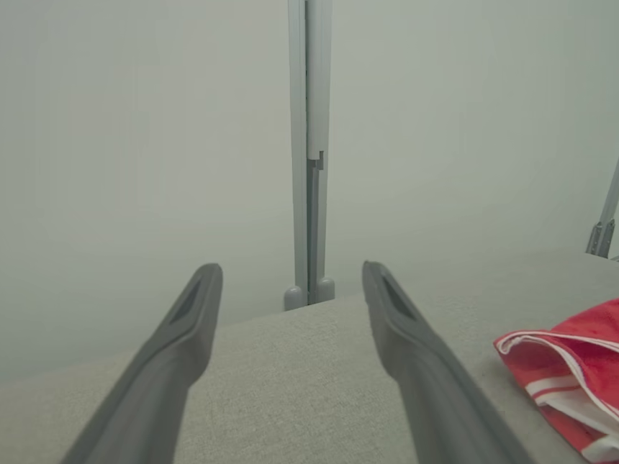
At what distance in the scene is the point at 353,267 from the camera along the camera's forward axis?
2.498 feet

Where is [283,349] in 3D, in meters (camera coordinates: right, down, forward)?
(-0.024, 0.111, 0.324)

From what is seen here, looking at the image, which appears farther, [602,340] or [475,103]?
[475,103]

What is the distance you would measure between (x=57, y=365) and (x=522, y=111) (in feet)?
3.452

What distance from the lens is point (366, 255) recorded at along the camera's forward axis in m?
0.762

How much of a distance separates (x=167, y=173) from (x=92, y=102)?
0.133 m

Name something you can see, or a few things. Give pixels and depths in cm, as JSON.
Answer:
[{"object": "grey metal post", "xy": [314, 139], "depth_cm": 63.8}, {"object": "pale wall", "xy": [53, 117], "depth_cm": 45.1}]

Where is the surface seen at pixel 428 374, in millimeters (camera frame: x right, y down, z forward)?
(24, 29, 69)

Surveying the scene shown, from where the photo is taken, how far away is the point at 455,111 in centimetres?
74.0

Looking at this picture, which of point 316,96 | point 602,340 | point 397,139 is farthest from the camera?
point 397,139

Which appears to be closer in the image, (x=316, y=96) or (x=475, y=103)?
(x=316, y=96)

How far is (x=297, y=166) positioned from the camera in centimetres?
63.6

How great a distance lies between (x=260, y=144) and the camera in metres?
0.591

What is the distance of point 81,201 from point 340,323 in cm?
40.4

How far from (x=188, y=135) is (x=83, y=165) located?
6.01 inches

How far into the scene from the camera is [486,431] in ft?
0.188

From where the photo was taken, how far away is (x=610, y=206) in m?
1.065

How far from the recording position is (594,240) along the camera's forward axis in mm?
1097
